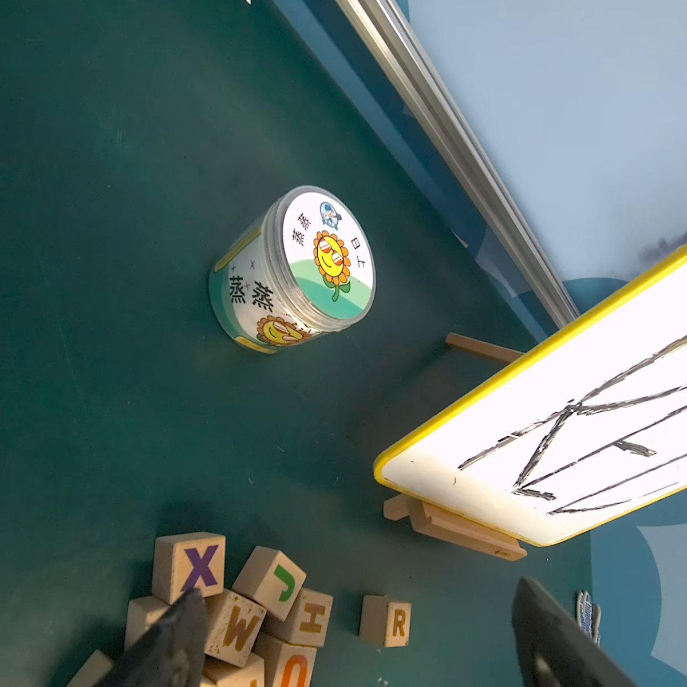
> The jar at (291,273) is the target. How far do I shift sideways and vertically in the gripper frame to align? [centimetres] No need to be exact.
left by 4 cm and up by 4 cm
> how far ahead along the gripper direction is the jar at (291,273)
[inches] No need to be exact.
approximately 6 in
